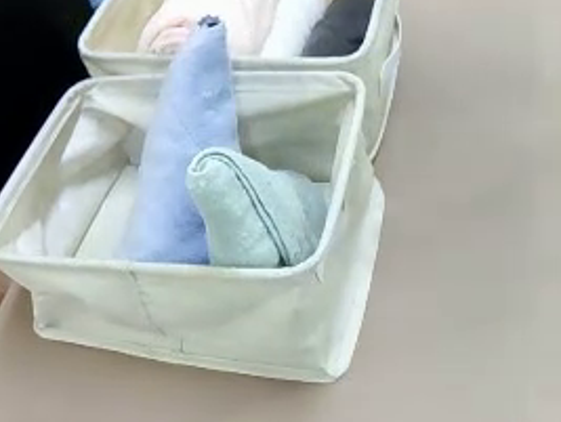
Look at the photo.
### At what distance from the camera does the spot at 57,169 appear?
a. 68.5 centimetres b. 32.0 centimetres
a.

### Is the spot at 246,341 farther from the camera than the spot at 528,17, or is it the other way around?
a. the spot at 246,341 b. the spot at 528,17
b.

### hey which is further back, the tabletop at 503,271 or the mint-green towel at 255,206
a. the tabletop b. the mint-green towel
a.

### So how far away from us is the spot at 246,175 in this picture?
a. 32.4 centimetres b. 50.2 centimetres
b.

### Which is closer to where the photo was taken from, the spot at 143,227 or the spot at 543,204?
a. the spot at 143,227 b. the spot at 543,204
a.

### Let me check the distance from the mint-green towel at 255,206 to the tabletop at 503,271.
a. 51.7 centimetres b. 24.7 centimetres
b.

